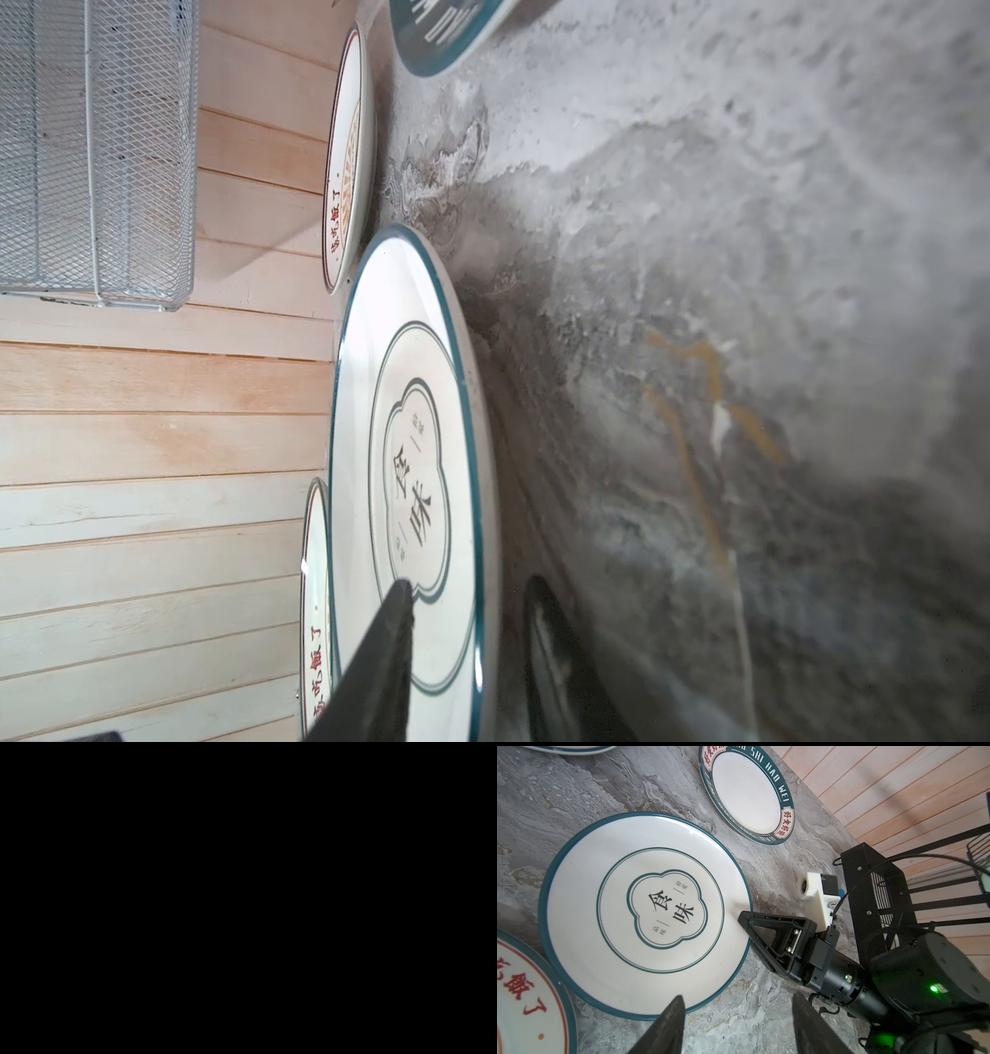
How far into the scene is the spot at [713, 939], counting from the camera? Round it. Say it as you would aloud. nine inches
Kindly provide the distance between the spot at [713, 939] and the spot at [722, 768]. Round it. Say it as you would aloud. ten inches
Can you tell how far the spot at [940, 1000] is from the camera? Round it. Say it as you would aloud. five inches
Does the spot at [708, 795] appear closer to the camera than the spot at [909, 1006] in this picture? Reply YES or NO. NO
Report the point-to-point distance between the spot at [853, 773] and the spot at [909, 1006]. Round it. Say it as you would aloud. twenty inches
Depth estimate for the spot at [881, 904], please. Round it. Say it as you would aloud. twenty inches
